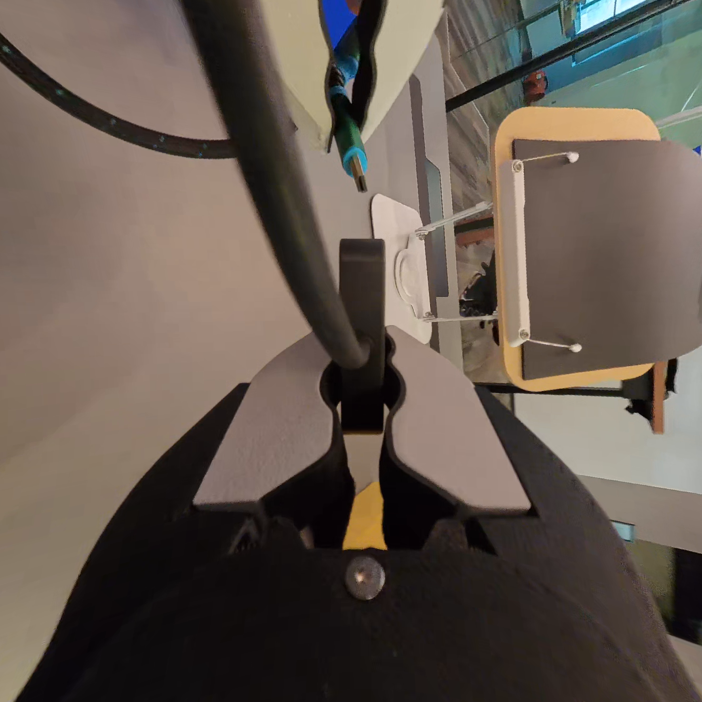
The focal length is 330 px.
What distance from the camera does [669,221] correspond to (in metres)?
0.42

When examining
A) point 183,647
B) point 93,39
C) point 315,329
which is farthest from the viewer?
point 93,39

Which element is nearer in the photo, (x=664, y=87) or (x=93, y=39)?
(x=93, y=39)

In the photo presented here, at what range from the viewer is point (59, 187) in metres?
0.19

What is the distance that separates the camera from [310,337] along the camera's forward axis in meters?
0.12

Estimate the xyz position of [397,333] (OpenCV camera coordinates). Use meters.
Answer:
(0.017, -0.006, 0.117)

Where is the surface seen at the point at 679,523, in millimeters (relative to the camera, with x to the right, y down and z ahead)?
(4494, 2365, 4249)

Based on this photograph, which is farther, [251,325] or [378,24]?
[251,325]

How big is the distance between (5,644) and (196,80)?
36.2 cm

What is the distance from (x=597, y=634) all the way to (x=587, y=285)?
46.4cm

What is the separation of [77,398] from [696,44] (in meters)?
6.47

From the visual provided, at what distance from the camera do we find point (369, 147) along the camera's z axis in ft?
1.46

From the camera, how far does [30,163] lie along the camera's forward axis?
178 millimetres

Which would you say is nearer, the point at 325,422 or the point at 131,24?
the point at 325,422

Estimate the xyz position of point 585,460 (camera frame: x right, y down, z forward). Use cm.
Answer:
(306.4, 143.5, 412.6)

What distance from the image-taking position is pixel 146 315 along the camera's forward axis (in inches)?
8.62

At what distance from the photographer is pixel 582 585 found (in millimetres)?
50

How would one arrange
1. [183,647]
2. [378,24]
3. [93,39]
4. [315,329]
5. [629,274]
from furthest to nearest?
1. [629,274]
2. [93,39]
3. [378,24]
4. [315,329]
5. [183,647]

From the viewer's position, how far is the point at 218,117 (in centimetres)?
26.6

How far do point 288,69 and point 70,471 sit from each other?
0.22m

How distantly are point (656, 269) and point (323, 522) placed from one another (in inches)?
20.62

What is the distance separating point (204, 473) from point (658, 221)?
23.29 inches

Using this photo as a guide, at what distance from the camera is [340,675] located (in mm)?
40
